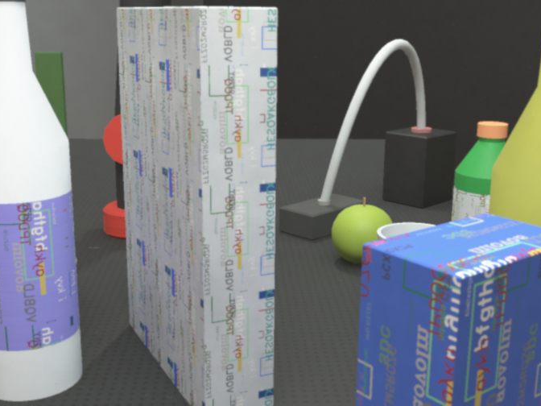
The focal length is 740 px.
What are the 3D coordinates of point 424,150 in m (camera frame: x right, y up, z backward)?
(0.224, 0.077, -1.068)

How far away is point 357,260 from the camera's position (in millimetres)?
827

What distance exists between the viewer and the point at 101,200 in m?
1.120

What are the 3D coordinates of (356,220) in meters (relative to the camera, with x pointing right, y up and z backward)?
(0.095, -0.019, -0.817)

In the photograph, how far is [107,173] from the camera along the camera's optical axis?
51.63 inches

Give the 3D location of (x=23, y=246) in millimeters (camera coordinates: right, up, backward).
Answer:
(-173, -31, -515)

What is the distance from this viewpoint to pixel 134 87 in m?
0.583

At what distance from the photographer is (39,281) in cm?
52.6

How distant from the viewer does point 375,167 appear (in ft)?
4.555

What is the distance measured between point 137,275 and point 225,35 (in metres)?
0.261

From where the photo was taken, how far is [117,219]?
92.3 centimetres

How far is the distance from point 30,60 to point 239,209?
0.186 meters

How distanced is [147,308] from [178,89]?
21.1 cm

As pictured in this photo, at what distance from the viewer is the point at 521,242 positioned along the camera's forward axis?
371 mm

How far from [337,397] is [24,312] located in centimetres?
23.7

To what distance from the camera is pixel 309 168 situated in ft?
4.489

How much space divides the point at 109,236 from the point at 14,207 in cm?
43.9
